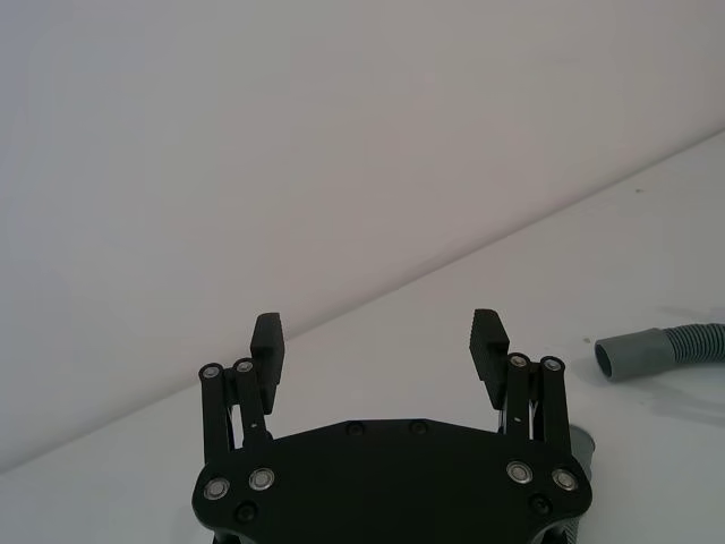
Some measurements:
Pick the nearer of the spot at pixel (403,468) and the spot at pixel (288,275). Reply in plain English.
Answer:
Should be the spot at pixel (403,468).
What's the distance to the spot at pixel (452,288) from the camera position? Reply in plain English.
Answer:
382mm from the camera.
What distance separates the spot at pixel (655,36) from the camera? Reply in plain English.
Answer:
Looks like 472mm.
